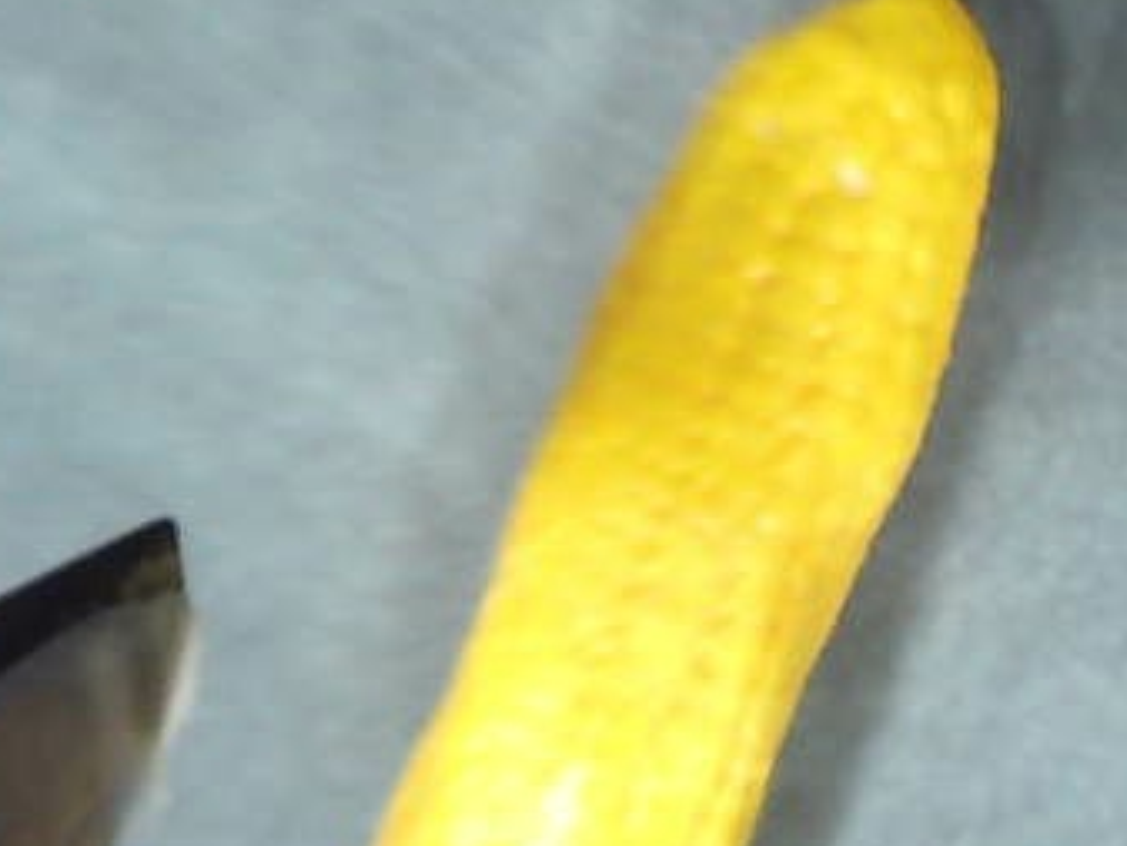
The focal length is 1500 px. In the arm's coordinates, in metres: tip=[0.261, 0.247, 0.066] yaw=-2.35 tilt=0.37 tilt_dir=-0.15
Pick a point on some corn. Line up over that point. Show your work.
Corn: pixel (703, 516)
Where the gripper would land: (773, 509)
Error right in the image ≈ -0.007 m
Error up in the image ≈ -0.001 m
Image right, in the arm's axes = (cos(yaw), sin(yaw)) = (cos(-2.35), sin(-2.35)) = (-0.703, -0.711)
Image up, in the arm's axes = (-sin(yaw), cos(yaw)) = (0.711, -0.703)
Move = error right * image right + error up * image up = -0.007 * (-0.703, -0.711) + (-0.001) * (0.711, -0.703) = (0.004, 0.006) m
New position = tip + move = (0.261, 0.247) + (0.004, 0.006) = (0.265, 0.253) m
Length of the move = sqrt(0.004^2 + 0.006^2) = 0.007 m
Lined up to begin with (within 0.02 m)? 0.007 < 0.02, so yes
